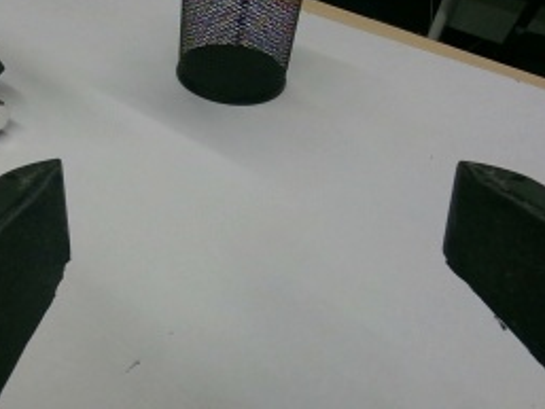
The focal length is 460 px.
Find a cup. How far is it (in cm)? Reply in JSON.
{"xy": [230, 5], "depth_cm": 27.9}
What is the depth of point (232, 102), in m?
0.323
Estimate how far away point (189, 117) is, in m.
0.305
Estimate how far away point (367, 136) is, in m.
0.308
